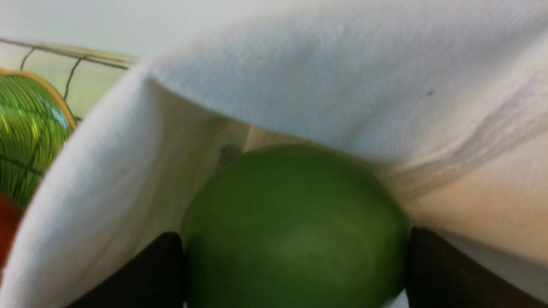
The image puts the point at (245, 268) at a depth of 10 cm.
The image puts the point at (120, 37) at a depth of 25 cm.
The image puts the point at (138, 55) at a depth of 24 cm.
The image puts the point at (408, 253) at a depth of 12 cm.
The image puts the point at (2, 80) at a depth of 27 cm.
